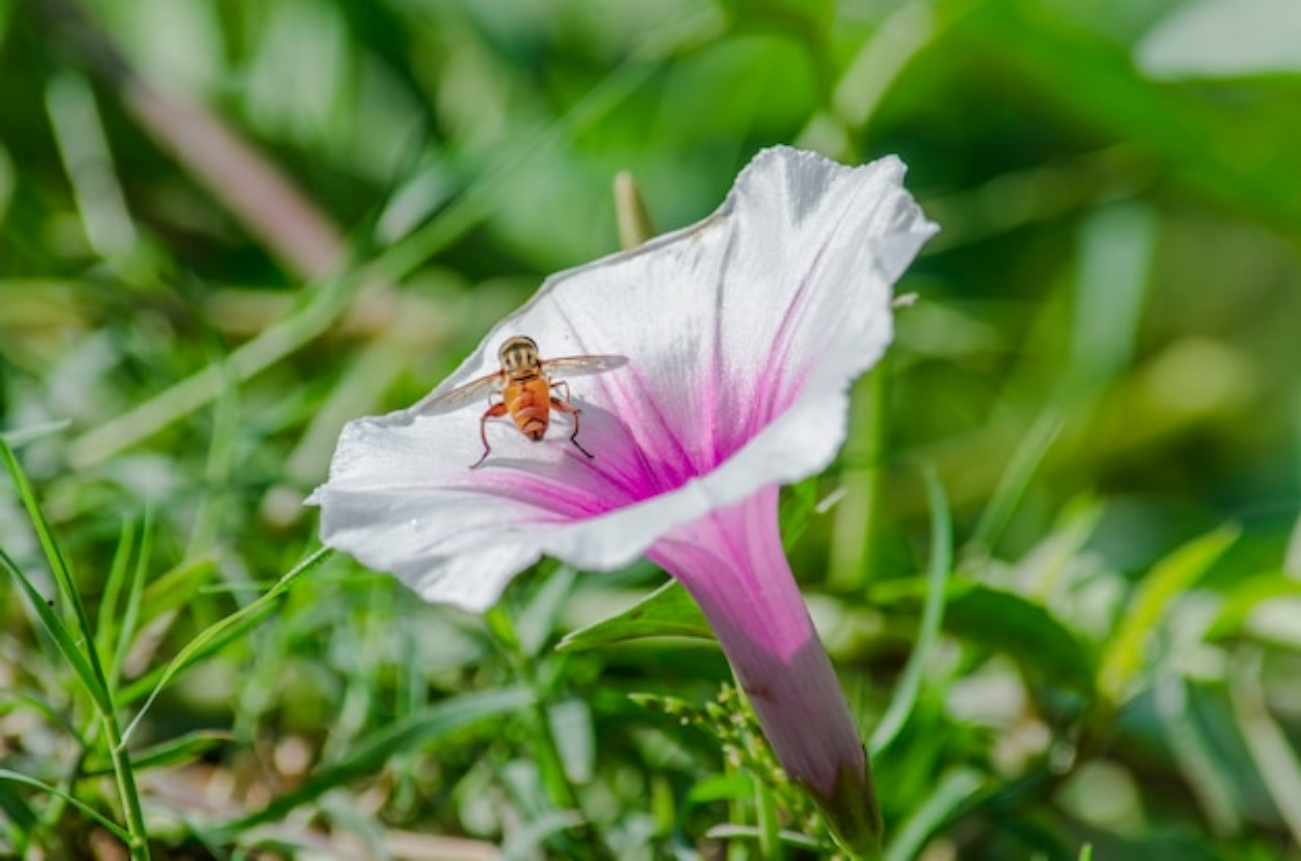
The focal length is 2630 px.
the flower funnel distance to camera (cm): 22.4
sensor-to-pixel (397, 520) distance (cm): 19.9
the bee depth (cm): 21.6
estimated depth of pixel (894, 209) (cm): 20.0
